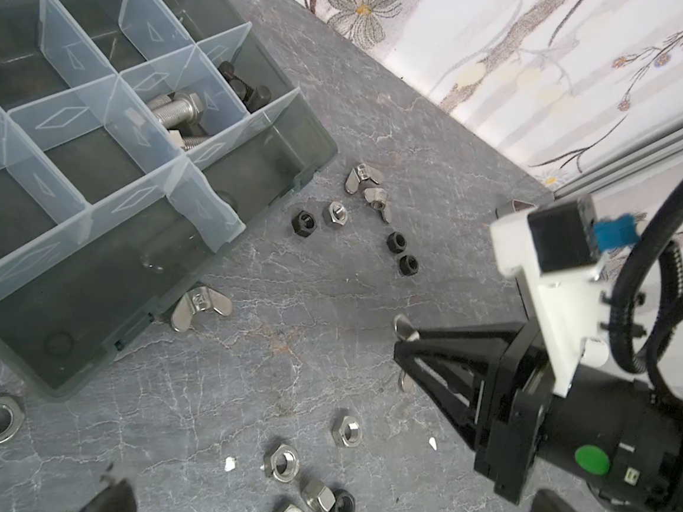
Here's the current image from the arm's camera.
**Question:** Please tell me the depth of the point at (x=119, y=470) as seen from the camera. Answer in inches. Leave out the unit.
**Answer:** 9.2

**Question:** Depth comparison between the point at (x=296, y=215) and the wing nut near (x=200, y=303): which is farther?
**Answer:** point at (x=296, y=215)

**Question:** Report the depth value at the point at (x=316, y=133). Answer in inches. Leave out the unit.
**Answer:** 15.3

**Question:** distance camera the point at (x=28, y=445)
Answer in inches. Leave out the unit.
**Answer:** 8.4

